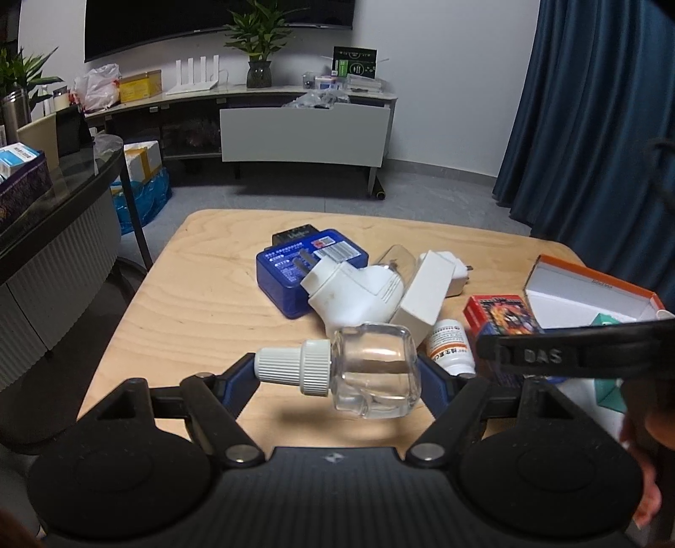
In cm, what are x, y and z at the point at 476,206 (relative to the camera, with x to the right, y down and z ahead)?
(68.0, -39.9, 139.4)

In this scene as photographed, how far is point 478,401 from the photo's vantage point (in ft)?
0.269

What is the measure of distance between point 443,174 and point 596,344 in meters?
1.707

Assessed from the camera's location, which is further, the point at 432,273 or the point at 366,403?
the point at 432,273

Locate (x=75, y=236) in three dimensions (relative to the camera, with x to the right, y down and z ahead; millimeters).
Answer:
(-415, -82, 361)

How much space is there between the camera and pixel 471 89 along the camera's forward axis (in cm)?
124.6

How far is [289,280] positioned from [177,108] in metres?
1.237

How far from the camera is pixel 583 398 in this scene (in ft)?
0.663

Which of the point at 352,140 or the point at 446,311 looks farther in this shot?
the point at 352,140

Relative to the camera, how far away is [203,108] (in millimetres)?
1040

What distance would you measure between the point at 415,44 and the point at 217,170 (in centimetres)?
114.4

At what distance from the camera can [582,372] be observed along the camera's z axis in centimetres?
10.5

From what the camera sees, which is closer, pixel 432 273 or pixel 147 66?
pixel 432 273

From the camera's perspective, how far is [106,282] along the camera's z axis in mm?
787

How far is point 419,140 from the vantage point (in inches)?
58.27

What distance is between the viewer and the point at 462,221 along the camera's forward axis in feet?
4.124

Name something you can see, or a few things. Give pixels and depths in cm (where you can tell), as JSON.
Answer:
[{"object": "blue box", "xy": [295, 269], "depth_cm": 24.9}, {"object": "clear glass bottle", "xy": [371, 379]}, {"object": "wooden table", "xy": [189, 304], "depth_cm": 25.3}, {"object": "card box", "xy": [502, 312], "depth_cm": 22.2}]

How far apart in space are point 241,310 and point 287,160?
95.0cm
